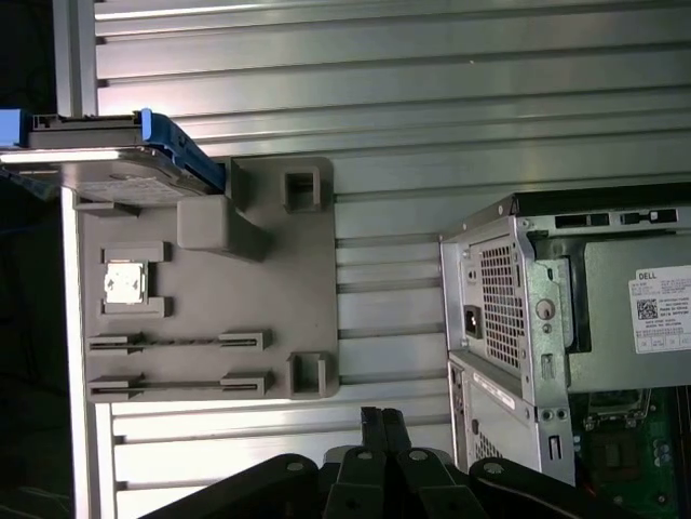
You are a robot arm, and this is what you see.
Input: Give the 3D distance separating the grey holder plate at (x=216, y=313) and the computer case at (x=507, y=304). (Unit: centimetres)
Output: around 23.7cm
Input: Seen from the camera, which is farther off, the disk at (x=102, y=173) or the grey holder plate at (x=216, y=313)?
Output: the grey holder plate
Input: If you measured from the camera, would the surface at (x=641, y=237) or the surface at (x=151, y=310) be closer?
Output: the surface at (x=641, y=237)
